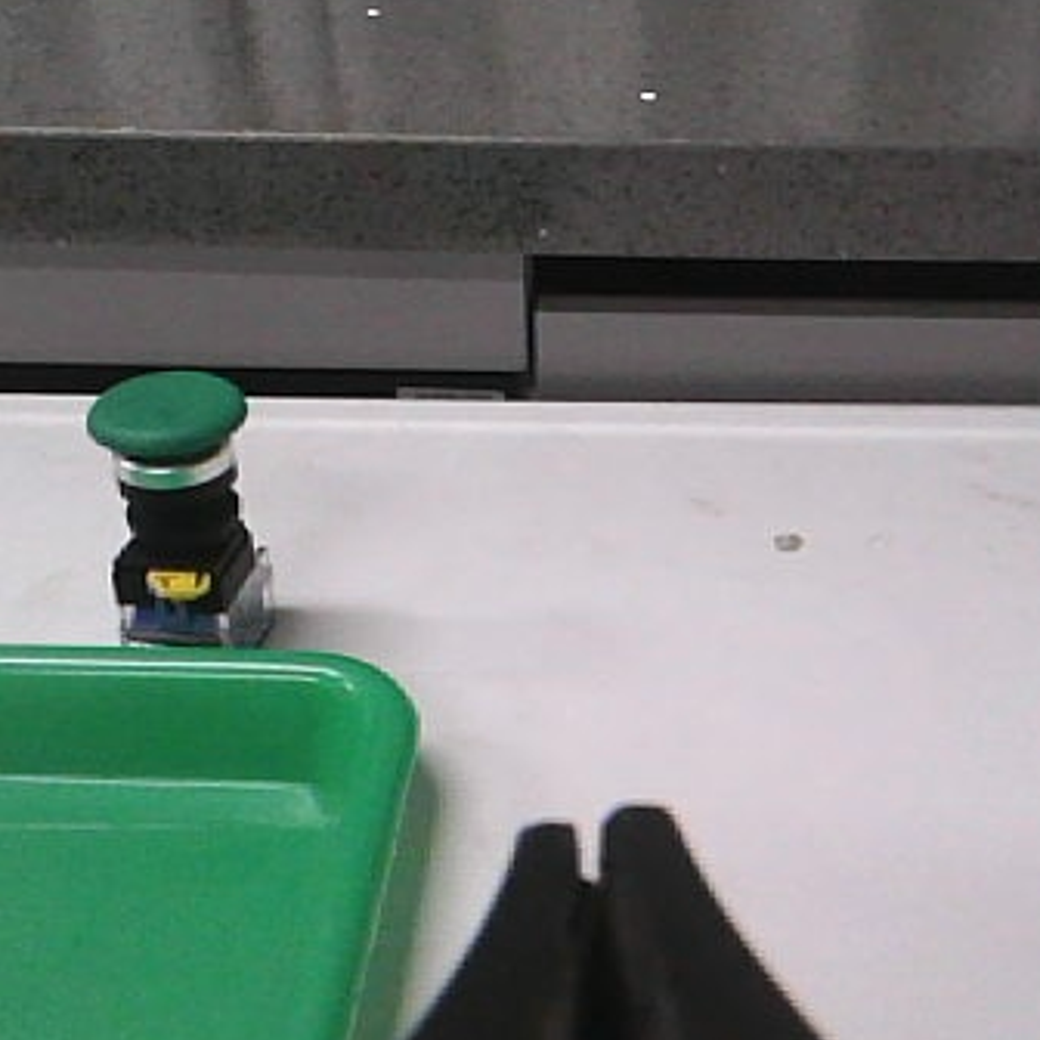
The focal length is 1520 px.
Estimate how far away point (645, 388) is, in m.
0.554
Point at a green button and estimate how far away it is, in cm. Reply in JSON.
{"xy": [168, 413], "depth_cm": 37.5}
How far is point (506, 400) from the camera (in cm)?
55.8
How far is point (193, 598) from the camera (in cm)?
38.4
